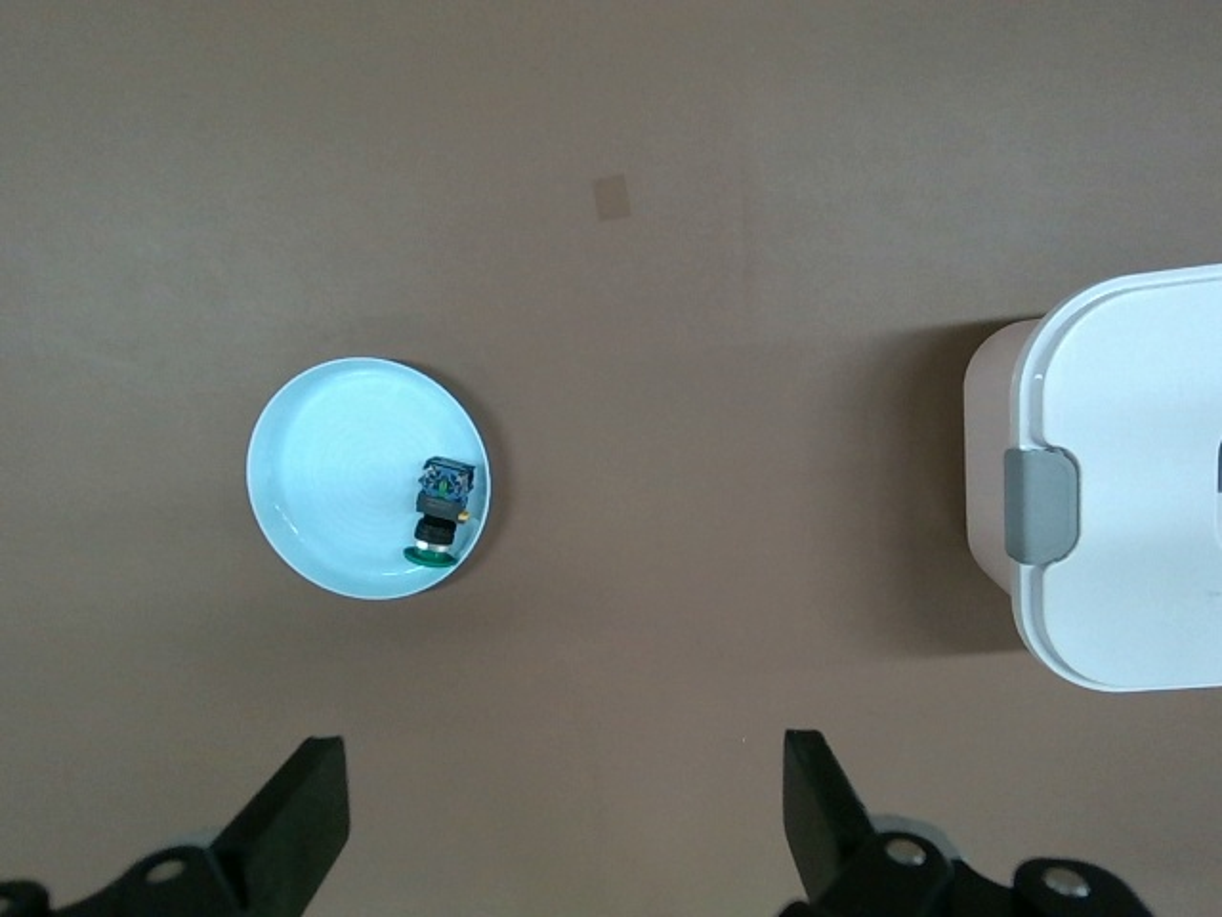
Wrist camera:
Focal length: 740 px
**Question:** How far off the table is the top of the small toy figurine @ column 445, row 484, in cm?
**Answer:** 3.3

